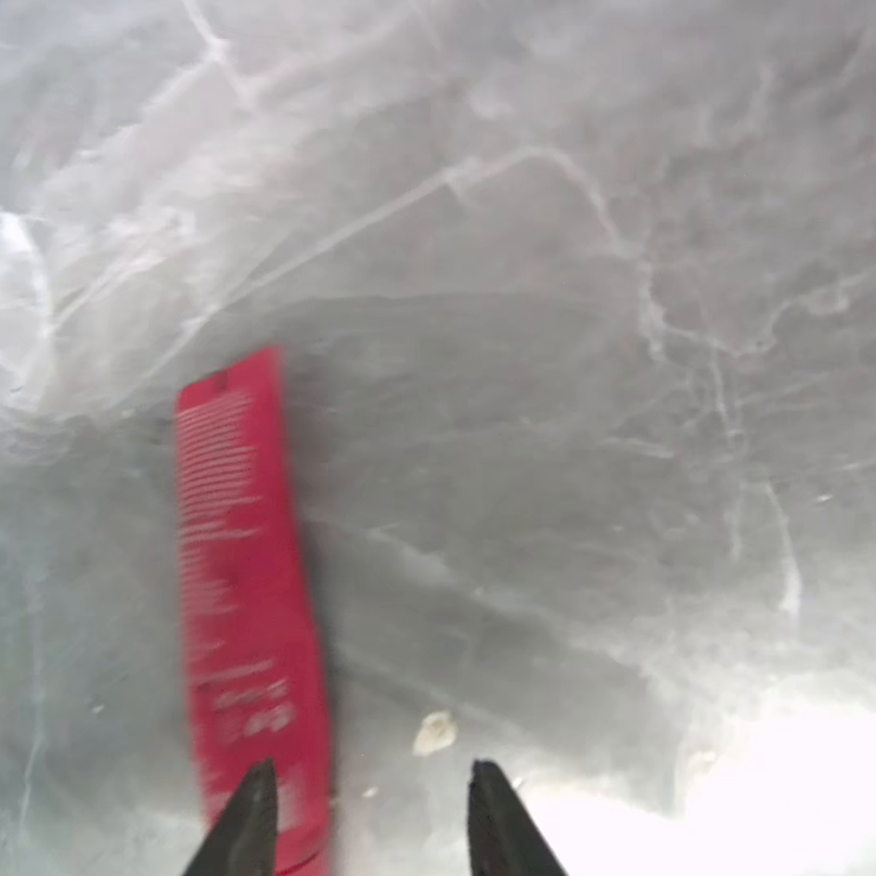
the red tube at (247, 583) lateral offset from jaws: 3.6 centimeters left
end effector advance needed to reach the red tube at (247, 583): 5.3 centimeters
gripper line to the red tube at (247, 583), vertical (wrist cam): 0.2 centimeters up
